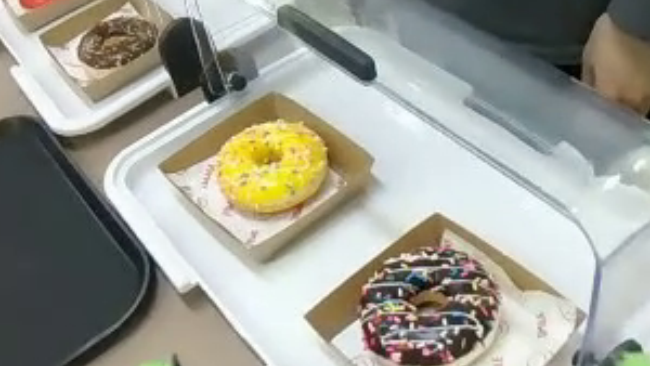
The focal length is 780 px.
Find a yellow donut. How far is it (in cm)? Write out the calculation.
Location: (274, 165)
Edge pixels: (219, 167), (326, 167)
Apparent size = 326 − 219 = 107 px
True size ≈ 8.7 cm
Distance from the camera = focal length × true size ÷ apparent size = 780 × 8.7 ÷ 107 = 63.4 cm
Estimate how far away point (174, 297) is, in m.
0.585
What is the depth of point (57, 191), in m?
0.696
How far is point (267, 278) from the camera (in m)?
0.578
